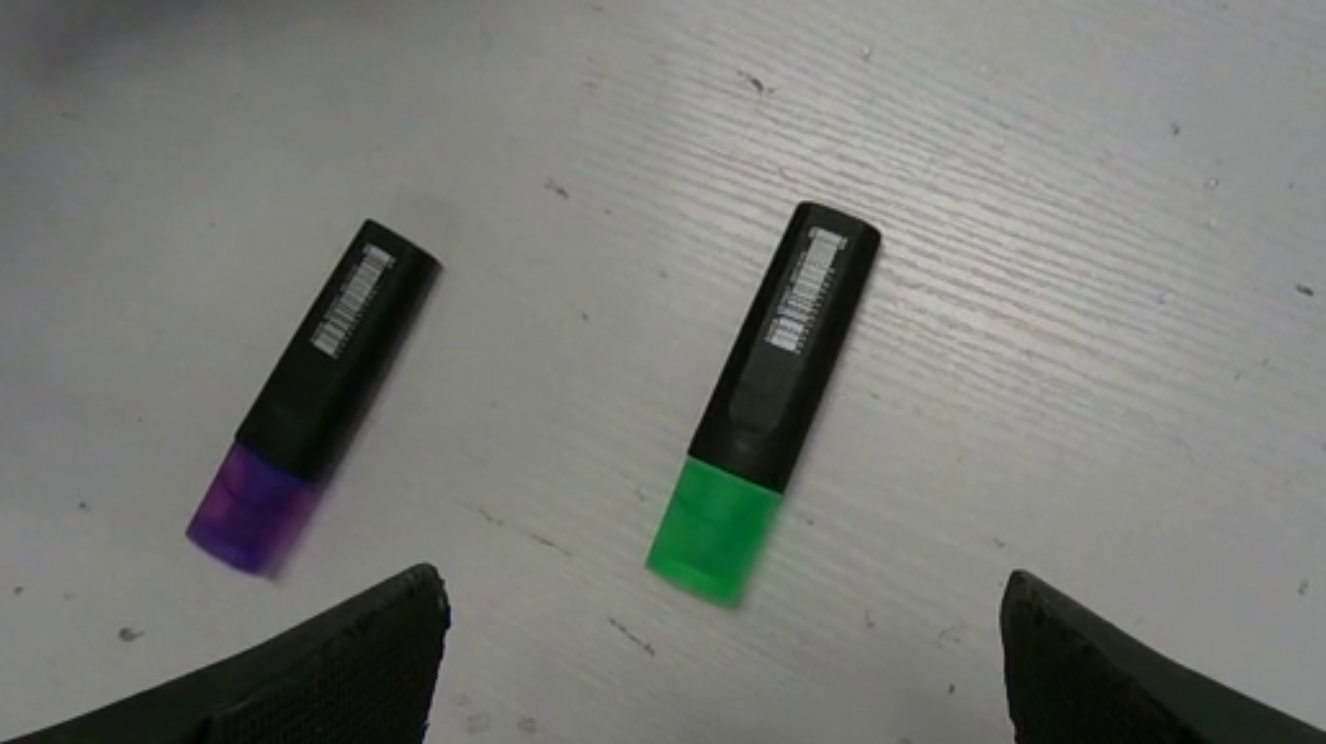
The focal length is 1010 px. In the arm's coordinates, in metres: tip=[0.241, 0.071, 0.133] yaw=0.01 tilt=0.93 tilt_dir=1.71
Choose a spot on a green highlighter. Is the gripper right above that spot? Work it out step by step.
Green highlighter: pixel (768, 400)
Spot straight below the gripper: (814, 553)
Offset right in the picture ≈ -0.011 m
Offset up in the picture ≈ 0.039 m
Picture right, in the arm's axes = (cos(yaw), sin(yaw)) = (cos(0.01), sin(0.01)) = (1.000, 0.010)
Picture up, in the arm's axes = (-sin(yaw), cos(yaw)) = (-0.010, 1.000)
Move = offset right * picture right + offset up * picture up = -0.011 * (1.000, 0.010) + 0.039 * (-0.010, 1.000) = (-0.011, 0.039) m
Target = tip + move = (0.241, 0.071) + (-0.011, 0.039) = (0.230, 0.110) m
Length of the move = sqrt((-0.011)^2 + 0.039^2) = 0.041 m
Lined up (within 0.02 m)? 0.041 >= 0.02, so no
